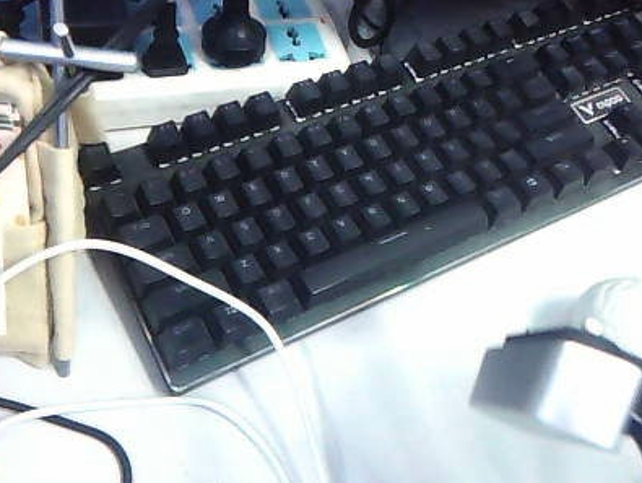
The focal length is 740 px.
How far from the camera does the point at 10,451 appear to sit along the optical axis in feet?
1.09

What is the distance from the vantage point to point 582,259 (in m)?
0.45

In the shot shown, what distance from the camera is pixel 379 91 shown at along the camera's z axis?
0.44 metres

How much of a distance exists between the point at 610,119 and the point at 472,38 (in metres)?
0.10

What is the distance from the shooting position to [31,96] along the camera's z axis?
279mm

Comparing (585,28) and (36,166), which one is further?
(585,28)

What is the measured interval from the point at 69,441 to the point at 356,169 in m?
0.20

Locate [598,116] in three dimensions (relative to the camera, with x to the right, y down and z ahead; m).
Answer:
(0.175, -0.079, 0.466)

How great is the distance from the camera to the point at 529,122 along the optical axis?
17.36 inches

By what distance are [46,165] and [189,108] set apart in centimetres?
14.8

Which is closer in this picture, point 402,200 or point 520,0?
point 402,200

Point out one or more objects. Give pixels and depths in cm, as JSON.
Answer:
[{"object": "keyboard", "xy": [425, 184], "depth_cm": 40.6}]

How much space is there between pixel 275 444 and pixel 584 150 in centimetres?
24.9

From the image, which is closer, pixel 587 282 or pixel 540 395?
pixel 540 395

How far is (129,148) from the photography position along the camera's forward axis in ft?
1.29

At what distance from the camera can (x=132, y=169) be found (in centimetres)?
38.3

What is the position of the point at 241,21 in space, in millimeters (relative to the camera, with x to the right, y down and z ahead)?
(-46, -127, 421)

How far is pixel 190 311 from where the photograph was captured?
0.35m
